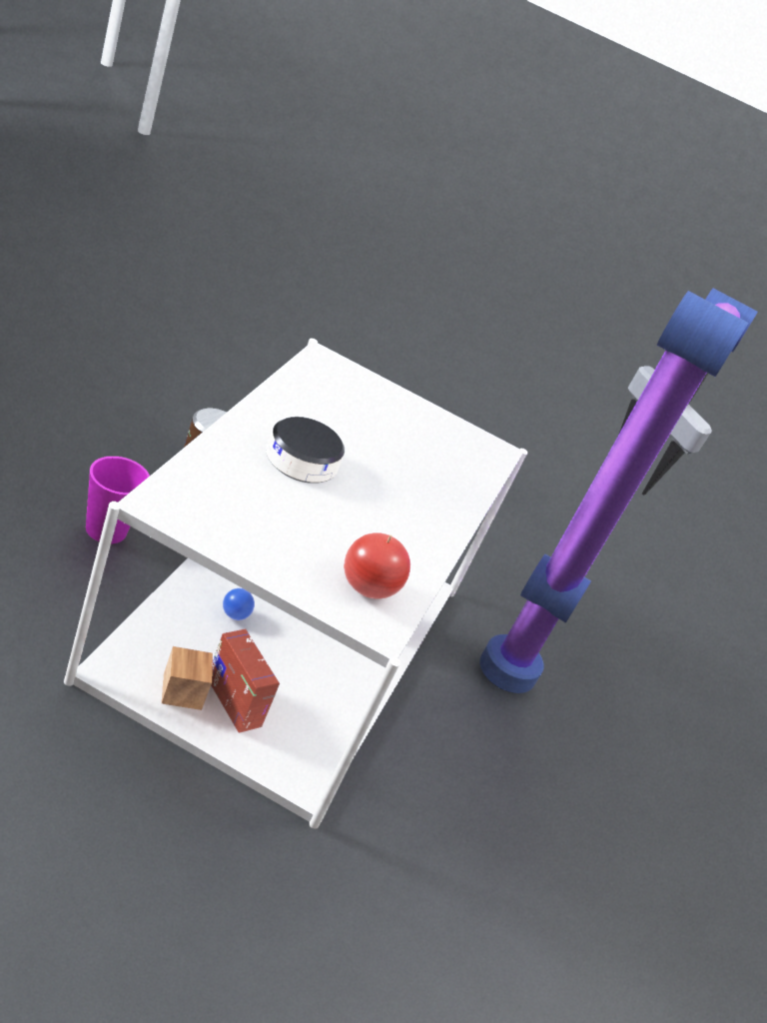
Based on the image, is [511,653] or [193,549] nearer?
[193,549]

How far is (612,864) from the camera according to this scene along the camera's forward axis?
4.364 ft

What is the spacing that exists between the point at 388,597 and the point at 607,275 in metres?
1.901

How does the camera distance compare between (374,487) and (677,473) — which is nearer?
(374,487)

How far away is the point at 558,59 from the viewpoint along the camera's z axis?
4.535 m

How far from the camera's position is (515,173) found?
3217 mm

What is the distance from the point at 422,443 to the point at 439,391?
2.255 feet

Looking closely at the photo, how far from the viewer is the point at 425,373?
6.928ft

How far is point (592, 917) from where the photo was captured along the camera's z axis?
1260 mm

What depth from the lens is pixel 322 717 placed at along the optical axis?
1.334 meters

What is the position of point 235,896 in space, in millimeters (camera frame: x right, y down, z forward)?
(-148, 384, 1128)

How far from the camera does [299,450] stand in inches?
48.70

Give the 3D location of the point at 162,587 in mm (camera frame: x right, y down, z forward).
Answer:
(-276, 95, 1412)

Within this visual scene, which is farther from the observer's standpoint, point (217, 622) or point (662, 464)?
point (662, 464)

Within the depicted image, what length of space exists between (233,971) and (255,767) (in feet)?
0.766

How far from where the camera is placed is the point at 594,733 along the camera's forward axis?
1496 mm

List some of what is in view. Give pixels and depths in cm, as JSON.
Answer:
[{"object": "cup", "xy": [100, 497], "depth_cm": 140.7}, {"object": "cube", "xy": [187, 677], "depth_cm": 124.8}]

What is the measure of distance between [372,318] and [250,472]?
40.87 inches
